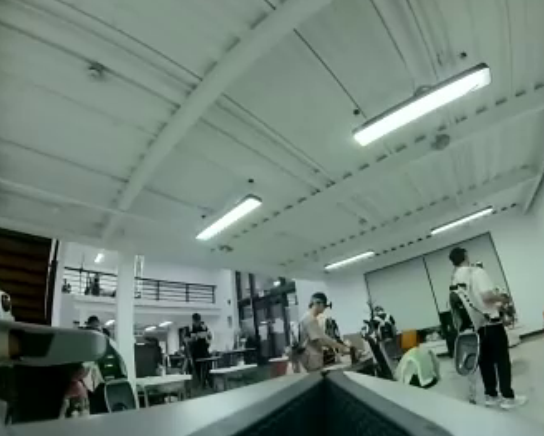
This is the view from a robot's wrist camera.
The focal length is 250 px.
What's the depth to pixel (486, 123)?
From the viewpoint of this photo, pixel (486, 123) is 1.92 m away.
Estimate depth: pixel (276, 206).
From the viewpoint of this photo, pixel (276, 206) is 3.55 m away.
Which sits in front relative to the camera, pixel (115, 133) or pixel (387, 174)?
Of pixel (115, 133) and pixel (387, 174), the one in front from the camera's view is pixel (115, 133).
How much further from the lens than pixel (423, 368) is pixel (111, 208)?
The camera's distance to pixel (111, 208) is greater than its distance to pixel (423, 368) by 1.20 m.
